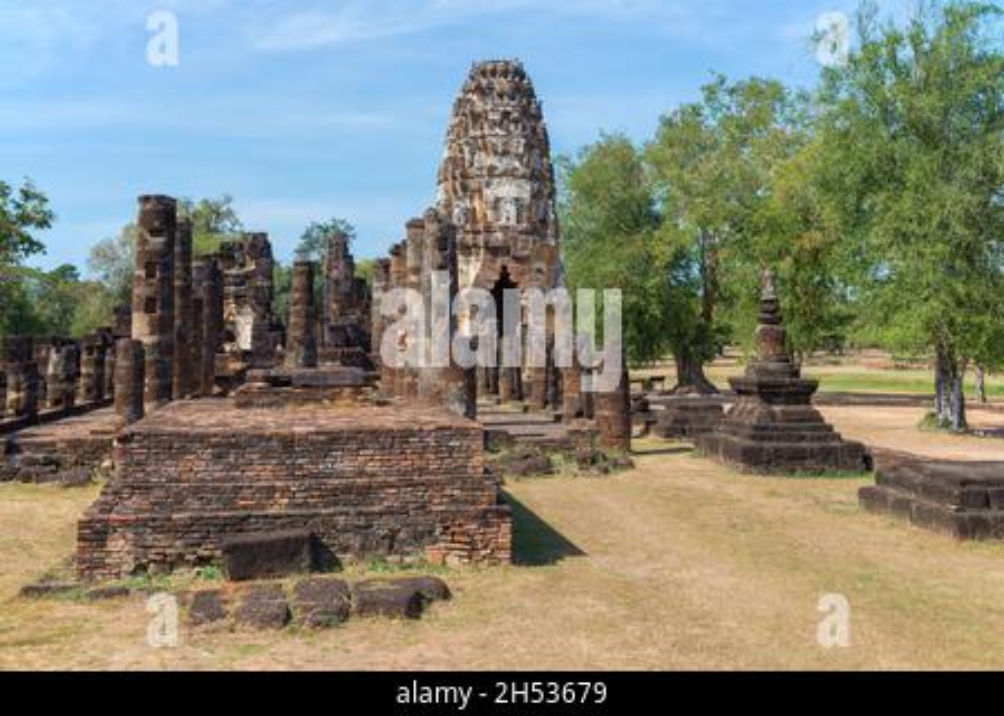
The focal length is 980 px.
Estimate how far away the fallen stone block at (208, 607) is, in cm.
733.8
